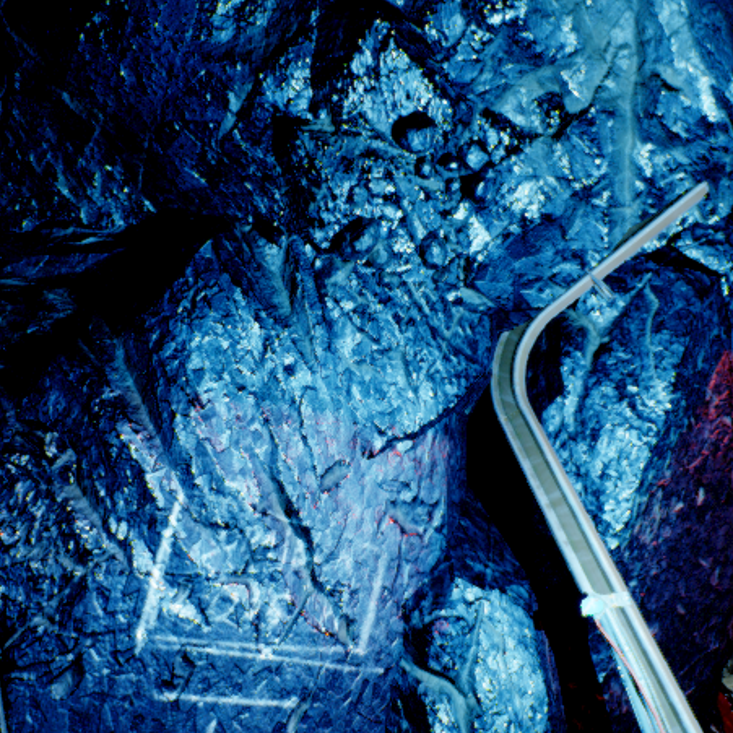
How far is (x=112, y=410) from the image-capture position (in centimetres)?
216

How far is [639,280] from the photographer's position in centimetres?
347

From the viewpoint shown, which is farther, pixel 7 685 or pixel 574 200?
pixel 574 200

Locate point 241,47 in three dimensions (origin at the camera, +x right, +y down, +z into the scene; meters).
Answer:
(-0.55, -1.37, 2.34)

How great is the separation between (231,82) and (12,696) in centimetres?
263

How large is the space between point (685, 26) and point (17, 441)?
3469 millimetres

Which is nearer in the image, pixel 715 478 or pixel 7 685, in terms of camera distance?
pixel 7 685

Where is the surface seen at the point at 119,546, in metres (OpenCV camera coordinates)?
(-1.04, 0.76, 2.10)

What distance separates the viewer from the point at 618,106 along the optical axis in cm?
279

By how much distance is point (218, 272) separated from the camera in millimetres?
2496

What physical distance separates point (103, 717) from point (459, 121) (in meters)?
3.11

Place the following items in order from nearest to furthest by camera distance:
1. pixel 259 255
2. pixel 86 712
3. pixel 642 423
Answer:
pixel 86 712 → pixel 259 255 → pixel 642 423

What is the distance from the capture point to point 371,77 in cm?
242

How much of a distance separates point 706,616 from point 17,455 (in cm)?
446

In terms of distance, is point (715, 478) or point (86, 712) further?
point (715, 478)

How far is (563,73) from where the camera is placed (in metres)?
2.67

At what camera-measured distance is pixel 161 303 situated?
235 cm

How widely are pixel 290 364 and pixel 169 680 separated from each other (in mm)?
1535

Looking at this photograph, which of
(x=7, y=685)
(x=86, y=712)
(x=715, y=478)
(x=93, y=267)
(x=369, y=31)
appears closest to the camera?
(x=7, y=685)

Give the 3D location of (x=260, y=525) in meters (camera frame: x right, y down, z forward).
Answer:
(-0.52, 0.79, 2.49)

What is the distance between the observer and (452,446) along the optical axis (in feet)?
11.1

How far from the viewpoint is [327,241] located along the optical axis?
278 centimetres

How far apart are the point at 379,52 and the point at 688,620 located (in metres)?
4.05
